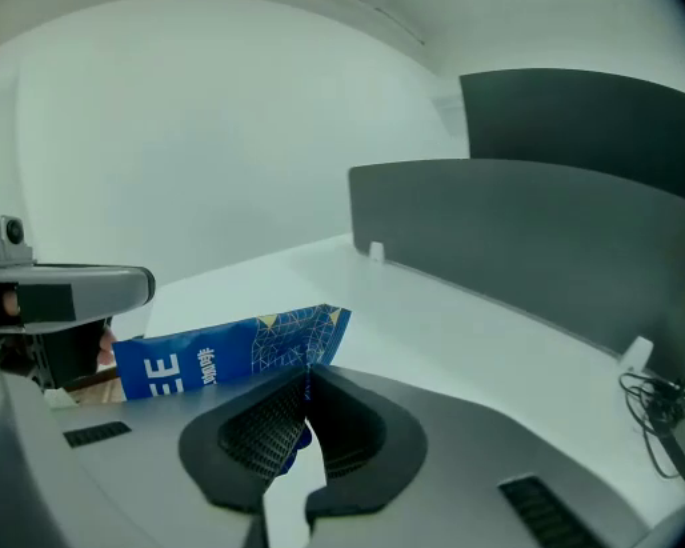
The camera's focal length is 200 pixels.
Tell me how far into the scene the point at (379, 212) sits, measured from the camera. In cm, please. 51.0 centimetres
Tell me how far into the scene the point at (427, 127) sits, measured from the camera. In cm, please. 218.8 centimetres
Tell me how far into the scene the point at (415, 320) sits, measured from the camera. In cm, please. 34.1 centimetres
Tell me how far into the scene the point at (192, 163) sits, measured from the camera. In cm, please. 86.8 centimetres
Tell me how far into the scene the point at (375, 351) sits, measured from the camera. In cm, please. 28.5 centimetres
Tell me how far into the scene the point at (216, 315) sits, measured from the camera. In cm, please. 36.1 centimetres
